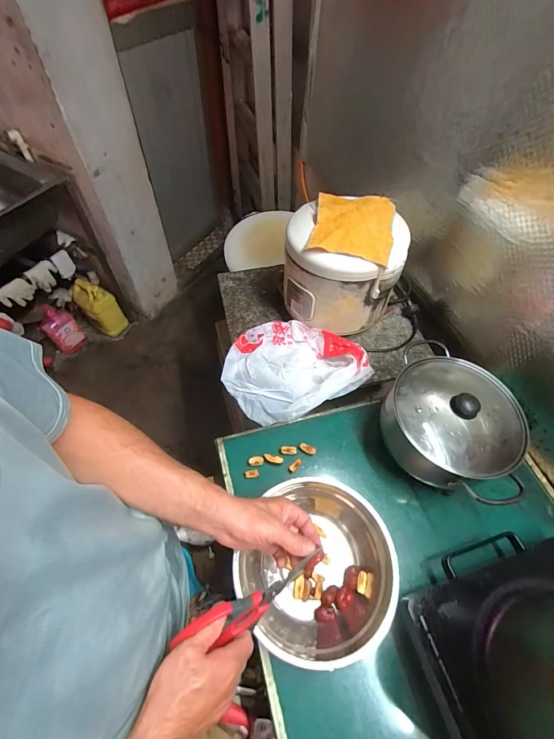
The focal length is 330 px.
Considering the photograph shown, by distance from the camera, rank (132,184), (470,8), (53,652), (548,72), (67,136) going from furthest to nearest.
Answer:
(132,184), (67,136), (470,8), (548,72), (53,652)

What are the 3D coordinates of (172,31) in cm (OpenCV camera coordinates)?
(-41.0, -132.6, 129.8)

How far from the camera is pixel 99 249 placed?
5.070 feet

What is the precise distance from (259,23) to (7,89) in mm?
873

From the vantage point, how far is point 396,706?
456mm

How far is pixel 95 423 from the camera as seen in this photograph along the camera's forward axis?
15.70 inches

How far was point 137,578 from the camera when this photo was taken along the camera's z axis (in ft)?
1.081

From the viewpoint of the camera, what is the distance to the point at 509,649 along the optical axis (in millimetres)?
420

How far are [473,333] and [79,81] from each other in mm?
1363

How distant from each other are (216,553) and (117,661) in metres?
0.425

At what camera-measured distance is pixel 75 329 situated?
5.586ft

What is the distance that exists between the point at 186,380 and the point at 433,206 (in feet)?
4.190

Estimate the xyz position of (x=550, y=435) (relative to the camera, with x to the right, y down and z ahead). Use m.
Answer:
(0.517, 0.125, 0.625)

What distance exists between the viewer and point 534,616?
1.391ft

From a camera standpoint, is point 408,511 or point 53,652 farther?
point 408,511

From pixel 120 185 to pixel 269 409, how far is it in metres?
1.154

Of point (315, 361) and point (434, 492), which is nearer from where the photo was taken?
point (434, 492)

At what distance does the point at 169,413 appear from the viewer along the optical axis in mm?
1588

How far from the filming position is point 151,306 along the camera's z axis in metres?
1.882

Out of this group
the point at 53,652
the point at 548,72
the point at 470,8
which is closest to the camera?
the point at 53,652

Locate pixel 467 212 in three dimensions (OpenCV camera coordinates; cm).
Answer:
(41.2, -34.0, 71.4)

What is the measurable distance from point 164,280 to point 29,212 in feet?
2.046

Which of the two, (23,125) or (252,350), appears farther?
(23,125)
